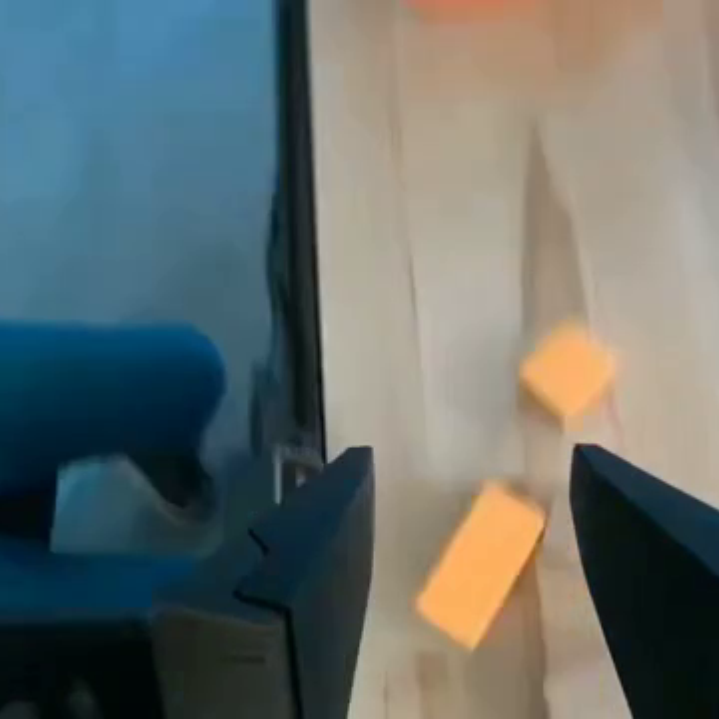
Euclidean distance to the orange bar block @ (462, 596) from fingertips	17.1 cm
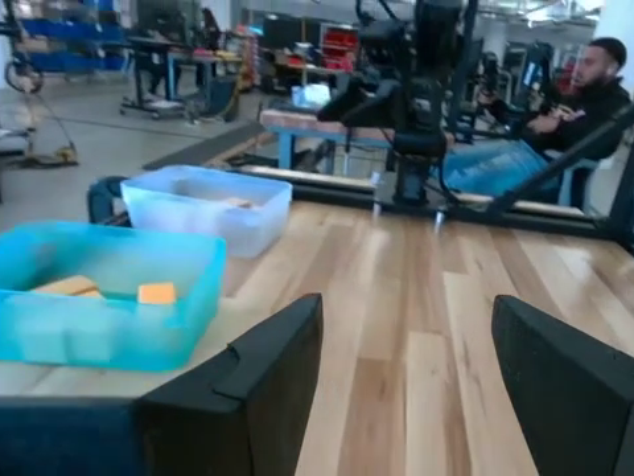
Euclidean distance to the orange block @ (157, 292) from fingertips	33.5 cm
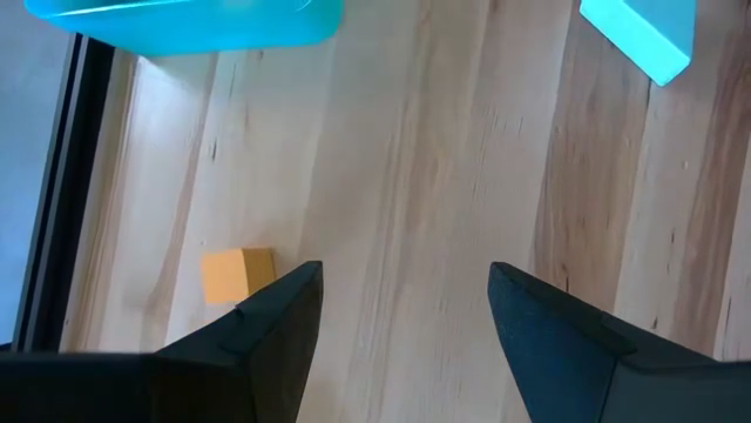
Euclidean distance to the teal block @ (648, 25) from fingertips	16.6 cm
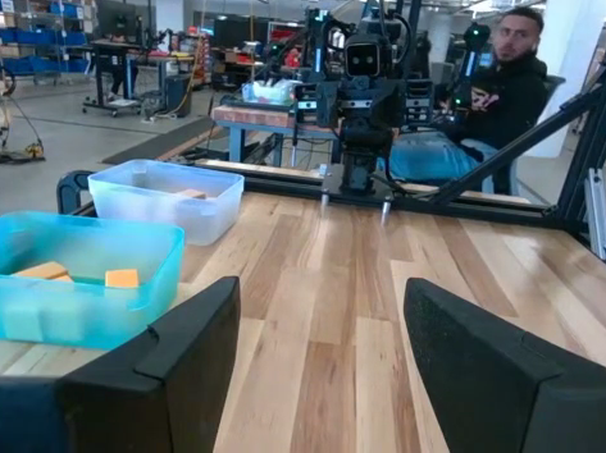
Euclidean distance to the orange block @ (126, 278) from fingertips	33.2 cm
